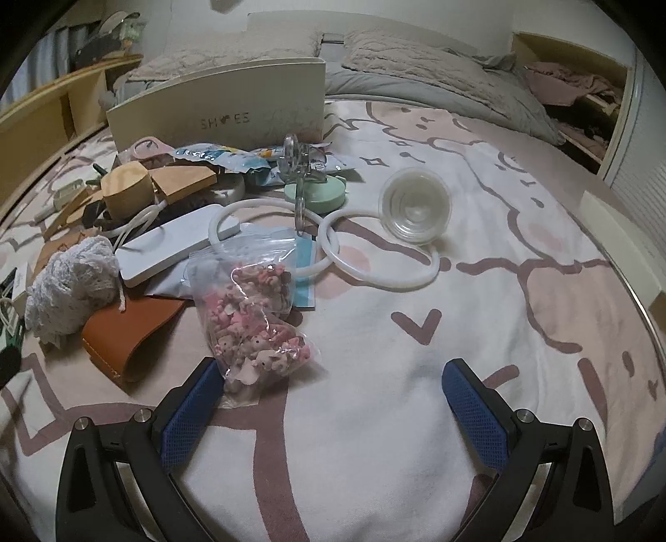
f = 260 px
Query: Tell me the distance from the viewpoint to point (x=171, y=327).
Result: about 11.3 cm
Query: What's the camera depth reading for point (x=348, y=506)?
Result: about 6.6 cm
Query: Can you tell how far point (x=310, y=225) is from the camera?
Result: about 17.5 cm
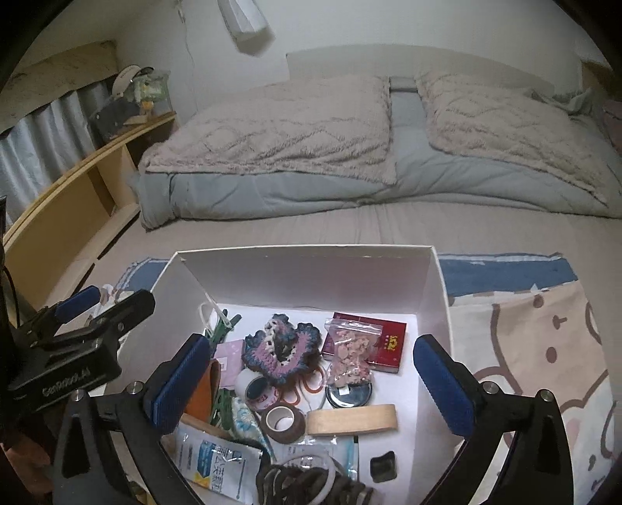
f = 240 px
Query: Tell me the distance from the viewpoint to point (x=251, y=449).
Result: about 17.4 cm
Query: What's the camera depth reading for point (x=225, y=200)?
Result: about 55.4 cm
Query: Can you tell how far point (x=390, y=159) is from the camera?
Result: about 48.6 cm
